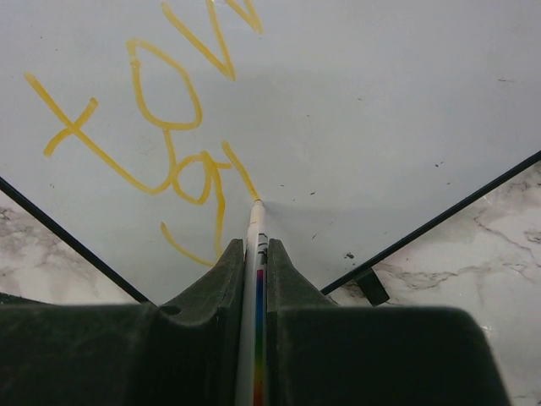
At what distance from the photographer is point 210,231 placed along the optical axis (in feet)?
0.64

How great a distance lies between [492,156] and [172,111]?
184mm

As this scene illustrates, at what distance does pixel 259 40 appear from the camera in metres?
0.15

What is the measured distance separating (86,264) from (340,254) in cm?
22.6

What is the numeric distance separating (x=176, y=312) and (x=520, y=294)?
23.5cm

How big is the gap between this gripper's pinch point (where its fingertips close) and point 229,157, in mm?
55

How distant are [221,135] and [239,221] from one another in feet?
0.17

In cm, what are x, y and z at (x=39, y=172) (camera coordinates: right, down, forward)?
(-12.0, -1.6, 16.9)

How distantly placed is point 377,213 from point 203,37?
13.6cm

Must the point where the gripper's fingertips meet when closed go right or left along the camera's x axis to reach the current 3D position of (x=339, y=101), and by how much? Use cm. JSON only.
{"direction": "right", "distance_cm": 4.0}

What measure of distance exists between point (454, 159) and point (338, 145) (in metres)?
0.07

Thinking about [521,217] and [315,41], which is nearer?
[315,41]

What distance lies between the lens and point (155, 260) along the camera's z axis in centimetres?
19.7

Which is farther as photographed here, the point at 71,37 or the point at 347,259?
the point at 347,259

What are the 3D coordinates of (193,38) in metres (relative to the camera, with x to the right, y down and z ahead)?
(-0.037, -0.077, 0.152)

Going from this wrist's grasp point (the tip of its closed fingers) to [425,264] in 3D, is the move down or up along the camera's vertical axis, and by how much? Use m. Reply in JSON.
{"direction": "down", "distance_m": 0.022}

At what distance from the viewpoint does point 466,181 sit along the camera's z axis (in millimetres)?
200

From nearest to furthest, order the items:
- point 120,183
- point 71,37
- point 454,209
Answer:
point 71,37
point 120,183
point 454,209

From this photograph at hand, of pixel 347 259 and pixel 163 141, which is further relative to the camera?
pixel 347 259

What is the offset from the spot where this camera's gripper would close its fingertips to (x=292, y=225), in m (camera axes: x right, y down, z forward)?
(0.017, -0.007, 0.049)

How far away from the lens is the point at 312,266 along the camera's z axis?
0.21 meters

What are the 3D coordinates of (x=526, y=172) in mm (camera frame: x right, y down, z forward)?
(169, -22, 219)

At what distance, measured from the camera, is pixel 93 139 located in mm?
165

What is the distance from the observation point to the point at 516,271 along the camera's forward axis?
217 millimetres

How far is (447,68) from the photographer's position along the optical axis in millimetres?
170

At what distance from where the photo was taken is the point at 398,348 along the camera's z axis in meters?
0.03

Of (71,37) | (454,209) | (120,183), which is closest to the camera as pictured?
(71,37)
